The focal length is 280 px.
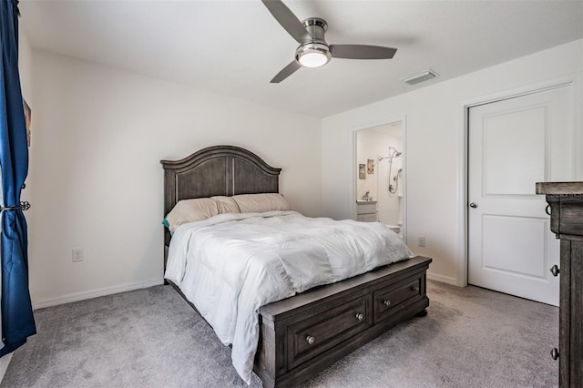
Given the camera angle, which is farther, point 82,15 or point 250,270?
point 82,15

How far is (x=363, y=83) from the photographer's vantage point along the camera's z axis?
3.26 meters

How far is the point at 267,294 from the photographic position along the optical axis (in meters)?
1.47

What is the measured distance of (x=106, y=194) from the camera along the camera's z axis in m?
2.84

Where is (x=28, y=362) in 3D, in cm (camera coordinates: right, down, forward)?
(-161, 104, 170)

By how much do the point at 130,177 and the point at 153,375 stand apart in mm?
2081

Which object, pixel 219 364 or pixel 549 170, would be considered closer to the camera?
pixel 219 364

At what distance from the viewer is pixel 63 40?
2.37m

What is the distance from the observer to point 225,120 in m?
3.69

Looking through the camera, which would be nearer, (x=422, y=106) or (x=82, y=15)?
(x=82, y=15)

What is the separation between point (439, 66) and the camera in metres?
2.81

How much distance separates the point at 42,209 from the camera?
8.28 ft

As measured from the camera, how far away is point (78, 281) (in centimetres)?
269

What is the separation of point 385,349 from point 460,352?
0.47 meters

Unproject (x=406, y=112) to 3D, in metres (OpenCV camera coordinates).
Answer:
(1.48, -1.05, 3.55)

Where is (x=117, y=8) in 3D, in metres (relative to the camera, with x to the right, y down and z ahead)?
(-1.22, -1.29, 1.93)

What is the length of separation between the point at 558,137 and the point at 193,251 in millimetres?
3375

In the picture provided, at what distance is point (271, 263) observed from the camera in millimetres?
1550

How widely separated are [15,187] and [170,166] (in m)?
1.51

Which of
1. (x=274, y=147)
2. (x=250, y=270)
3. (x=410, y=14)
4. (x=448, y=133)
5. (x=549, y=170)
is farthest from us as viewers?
(x=274, y=147)

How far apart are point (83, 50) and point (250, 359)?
9.69ft

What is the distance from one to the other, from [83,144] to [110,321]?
5.59 ft

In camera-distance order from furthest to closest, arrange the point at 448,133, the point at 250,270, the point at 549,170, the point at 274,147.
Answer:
the point at 274,147, the point at 448,133, the point at 549,170, the point at 250,270
